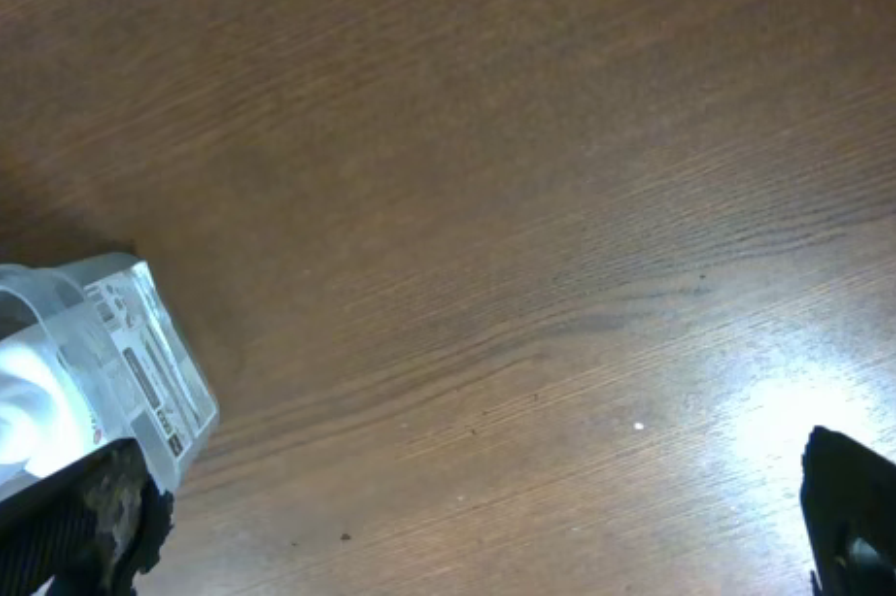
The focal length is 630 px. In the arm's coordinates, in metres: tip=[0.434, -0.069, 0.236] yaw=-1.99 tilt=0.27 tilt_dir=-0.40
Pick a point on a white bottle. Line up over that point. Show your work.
White bottle: pixel (26, 430)
Where the gripper would land: (455, 235)
Gap right in the image ≈ -0.167 m
Gap up in the image ≈ -0.063 m
Image right, in the arm's axes = (cos(yaw), sin(yaw)) = (cos(-1.99), sin(-1.99)) = (-0.407, -0.913)
Image up, in the arm's axes = (-sin(yaw), cos(yaw)) = (0.913, -0.407)
Move = gap right · image right + gap up · image up = -0.167 · (-0.407, -0.913) + (-0.063) · (0.913, -0.407) = (0.010, 0.178) m
Target = tip + move = (0.434, -0.069) + (0.010, 0.178) = (0.444, 0.109) m
Distance to move = √(0.010² + 0.178²) = 0.178 m
Lined up before moving (within 0.02 m)? 0.178 ≥ 0.02, so no
